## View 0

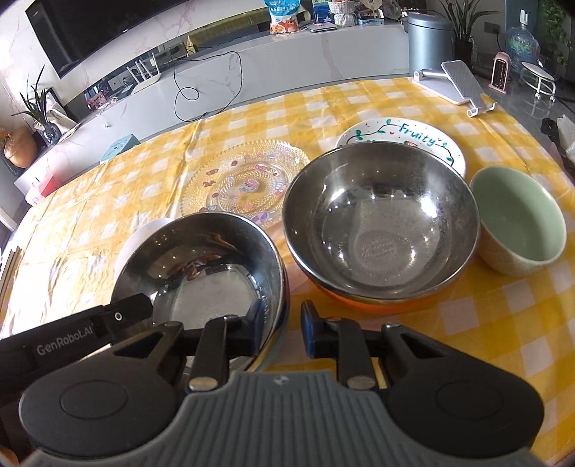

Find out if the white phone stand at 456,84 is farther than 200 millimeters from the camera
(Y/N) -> Y
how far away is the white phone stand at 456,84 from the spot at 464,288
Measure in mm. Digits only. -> 299
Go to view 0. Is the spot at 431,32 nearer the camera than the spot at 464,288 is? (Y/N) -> N
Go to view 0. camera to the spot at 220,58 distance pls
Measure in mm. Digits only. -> 1084
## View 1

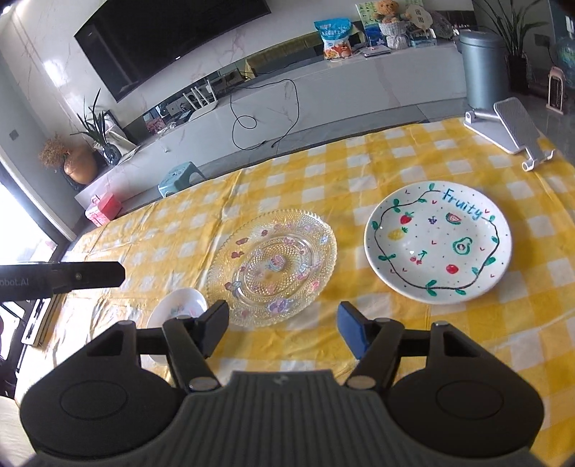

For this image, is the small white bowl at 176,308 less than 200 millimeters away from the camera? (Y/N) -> N
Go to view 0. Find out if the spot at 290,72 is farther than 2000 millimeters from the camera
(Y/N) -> N
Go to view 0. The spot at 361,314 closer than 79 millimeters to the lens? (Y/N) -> N
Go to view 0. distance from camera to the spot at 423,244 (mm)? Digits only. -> 157
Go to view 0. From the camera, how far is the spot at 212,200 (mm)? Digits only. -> 286
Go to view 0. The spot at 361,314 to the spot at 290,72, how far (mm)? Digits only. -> 1357
